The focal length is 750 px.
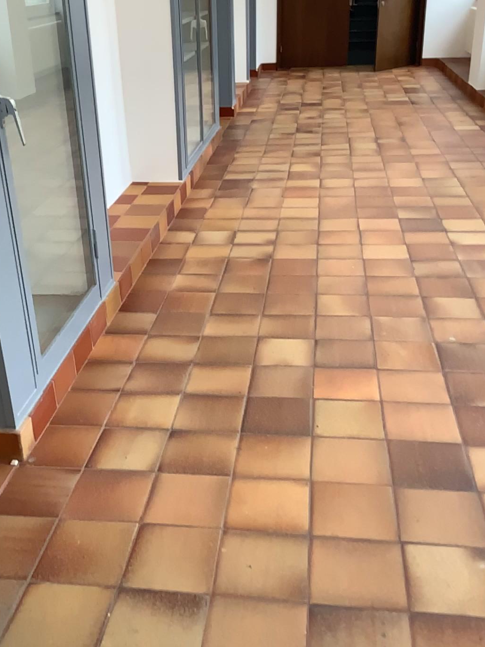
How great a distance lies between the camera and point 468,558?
204 centimetres

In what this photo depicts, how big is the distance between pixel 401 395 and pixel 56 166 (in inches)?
67.4

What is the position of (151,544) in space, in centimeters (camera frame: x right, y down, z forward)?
(-26, 62, 210)

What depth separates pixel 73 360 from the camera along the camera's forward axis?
3070 millimetres

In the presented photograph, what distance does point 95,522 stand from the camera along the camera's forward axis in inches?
85.9

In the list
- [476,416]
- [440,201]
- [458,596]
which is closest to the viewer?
[458,596]

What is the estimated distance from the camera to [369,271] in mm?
3988

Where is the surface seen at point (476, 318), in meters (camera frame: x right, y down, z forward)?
(1.06, -0.02, 3.47)

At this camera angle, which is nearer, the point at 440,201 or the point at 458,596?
the point at 458,596

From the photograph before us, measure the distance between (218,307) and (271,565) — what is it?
5.77ft

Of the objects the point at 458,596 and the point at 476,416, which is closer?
the point at 458,596

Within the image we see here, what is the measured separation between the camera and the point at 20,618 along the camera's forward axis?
1849mm

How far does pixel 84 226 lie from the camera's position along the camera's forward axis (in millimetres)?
3409

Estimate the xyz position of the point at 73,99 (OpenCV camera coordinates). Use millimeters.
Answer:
(-717, -953, 3163)

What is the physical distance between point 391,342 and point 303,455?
944mm

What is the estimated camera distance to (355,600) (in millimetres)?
1906

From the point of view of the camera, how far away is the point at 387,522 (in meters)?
2.18

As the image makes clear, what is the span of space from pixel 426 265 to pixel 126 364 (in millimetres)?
1829

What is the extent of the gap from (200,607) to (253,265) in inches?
96.7

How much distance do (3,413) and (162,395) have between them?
65 centimetres

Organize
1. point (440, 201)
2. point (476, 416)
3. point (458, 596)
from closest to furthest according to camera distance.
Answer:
1. point (458, 596)
2. point (476, 416)
3. point (440, 201)

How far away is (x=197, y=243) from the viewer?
14.4 ft
